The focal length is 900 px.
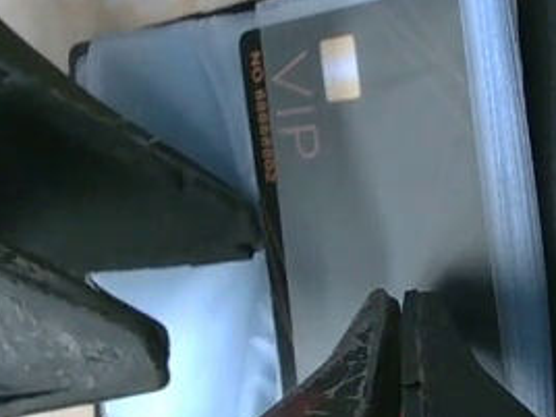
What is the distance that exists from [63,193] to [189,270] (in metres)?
0.031

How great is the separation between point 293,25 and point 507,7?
48 millimetres

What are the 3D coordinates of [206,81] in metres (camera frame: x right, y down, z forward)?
(-0.014, -0.027, 0.194)

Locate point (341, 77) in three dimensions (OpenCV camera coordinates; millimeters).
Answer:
(12, -23, 160)

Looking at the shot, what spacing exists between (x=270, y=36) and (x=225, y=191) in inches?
1.30

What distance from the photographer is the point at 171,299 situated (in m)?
0.210

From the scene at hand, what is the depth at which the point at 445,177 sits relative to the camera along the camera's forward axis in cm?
14.4

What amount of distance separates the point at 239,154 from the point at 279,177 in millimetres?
14

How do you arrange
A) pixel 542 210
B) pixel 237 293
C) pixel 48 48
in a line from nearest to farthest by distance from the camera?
1. pixel 542 210
2. pixel 237 293
3. pixel 48 48

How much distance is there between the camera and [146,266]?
0.200 metres

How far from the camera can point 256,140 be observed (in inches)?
7.12

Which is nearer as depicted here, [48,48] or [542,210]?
[542,210]

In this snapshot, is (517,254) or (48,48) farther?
(48,48)

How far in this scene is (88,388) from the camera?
159 mm

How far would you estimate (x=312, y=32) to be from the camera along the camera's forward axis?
165 mm

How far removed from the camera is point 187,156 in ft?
0.661

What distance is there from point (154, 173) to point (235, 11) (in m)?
0.038

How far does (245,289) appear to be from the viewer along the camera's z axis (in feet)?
0.618

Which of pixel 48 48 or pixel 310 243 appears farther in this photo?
pixel 48 48

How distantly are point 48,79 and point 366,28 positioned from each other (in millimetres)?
73

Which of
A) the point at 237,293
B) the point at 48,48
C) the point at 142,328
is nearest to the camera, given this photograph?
the point at 142,328

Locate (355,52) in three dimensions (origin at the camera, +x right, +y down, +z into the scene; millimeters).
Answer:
(14, -27, 157)

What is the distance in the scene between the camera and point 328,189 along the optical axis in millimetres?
166
